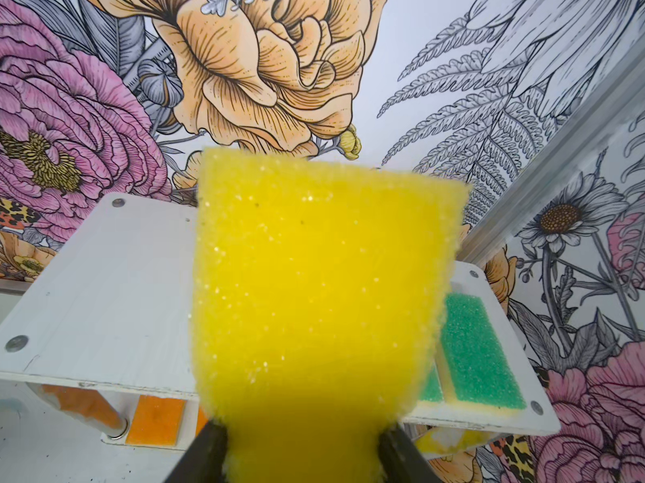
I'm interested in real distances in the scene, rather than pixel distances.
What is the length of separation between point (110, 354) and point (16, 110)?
366 mm

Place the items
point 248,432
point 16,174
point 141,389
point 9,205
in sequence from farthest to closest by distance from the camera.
point 9,205 → point 16,174 → point 141,389 → point 248,432

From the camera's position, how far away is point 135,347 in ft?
0.67

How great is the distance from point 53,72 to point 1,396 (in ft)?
1.61

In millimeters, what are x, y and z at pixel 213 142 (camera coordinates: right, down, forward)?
(-158, -132, 384)

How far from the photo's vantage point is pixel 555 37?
0.34 m

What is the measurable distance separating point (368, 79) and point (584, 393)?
0.45 meters

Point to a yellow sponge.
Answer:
(319, 292)

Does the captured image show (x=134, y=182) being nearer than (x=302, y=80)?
No

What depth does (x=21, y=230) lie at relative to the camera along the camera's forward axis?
46.1 centimetres

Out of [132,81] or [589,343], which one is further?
[589,343]

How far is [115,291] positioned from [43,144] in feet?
1.00

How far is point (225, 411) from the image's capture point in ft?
0.22

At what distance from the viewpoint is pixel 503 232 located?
1.624ft

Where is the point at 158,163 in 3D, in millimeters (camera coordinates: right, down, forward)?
(-251, -110, 397)

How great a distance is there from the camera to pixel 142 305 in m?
0.23

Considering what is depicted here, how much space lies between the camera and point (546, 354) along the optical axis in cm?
39.9

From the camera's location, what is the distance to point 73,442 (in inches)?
15.53
